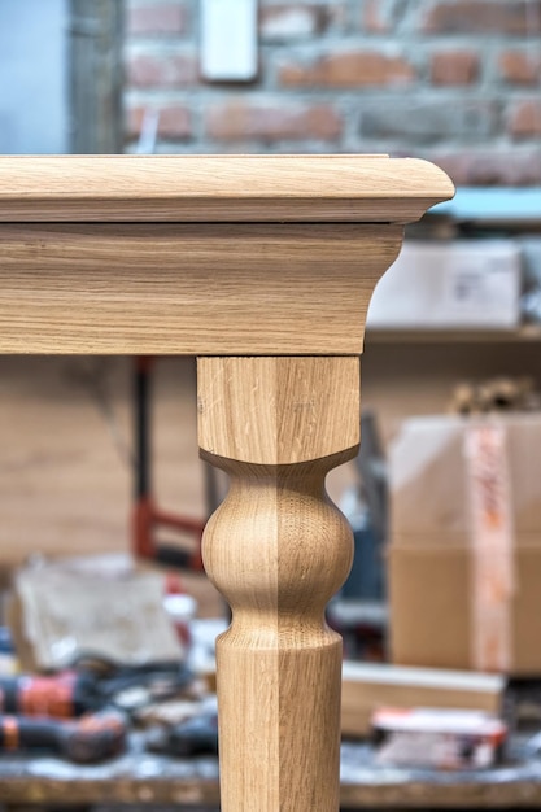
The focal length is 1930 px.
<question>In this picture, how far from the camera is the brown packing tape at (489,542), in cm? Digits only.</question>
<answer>298.0</answer>
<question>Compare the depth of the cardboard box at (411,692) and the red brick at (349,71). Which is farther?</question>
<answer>red brick</answer>
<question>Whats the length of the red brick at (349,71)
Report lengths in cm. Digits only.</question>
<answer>24.7</answer>
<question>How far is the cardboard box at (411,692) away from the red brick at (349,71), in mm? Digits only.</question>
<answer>1251</answer>
